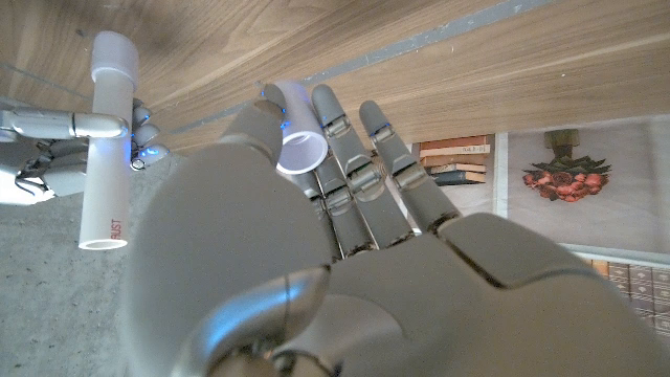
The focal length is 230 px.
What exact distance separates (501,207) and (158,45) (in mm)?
585

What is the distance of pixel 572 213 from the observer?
0.354m

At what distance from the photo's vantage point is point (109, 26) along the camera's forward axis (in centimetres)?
30.4

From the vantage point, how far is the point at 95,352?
0.673 meters

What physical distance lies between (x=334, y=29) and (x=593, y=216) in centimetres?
43.6

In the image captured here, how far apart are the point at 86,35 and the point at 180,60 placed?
0.389ft

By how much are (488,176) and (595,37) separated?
0.739ft

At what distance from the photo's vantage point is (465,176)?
447 millimetres

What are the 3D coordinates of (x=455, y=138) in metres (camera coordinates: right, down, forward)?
(0.256, -0.104, 0.474)

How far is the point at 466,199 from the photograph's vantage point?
44.0cm

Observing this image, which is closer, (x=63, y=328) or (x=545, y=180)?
(x=545, y=180)

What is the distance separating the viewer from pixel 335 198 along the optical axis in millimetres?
133

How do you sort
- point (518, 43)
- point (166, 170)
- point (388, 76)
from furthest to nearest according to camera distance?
point (166, 170) > point (388, 76) > point (518, 43)

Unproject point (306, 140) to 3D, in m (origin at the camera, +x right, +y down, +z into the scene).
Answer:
(-0.014, -0.029, 0.137)

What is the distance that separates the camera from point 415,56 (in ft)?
0.939

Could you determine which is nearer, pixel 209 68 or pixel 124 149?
pixel 124 149

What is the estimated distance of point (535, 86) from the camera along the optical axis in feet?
1.011

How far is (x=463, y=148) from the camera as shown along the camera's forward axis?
46.0 centimetres

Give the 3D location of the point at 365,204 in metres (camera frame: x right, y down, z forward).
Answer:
(0.018, 0.005, 0.116)

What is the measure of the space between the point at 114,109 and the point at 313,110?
193 mm

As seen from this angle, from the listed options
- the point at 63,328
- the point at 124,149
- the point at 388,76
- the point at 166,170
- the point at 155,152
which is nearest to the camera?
the point at 124,149

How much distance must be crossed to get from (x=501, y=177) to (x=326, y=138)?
0.418m

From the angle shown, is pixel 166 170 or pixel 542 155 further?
pixel 166 170
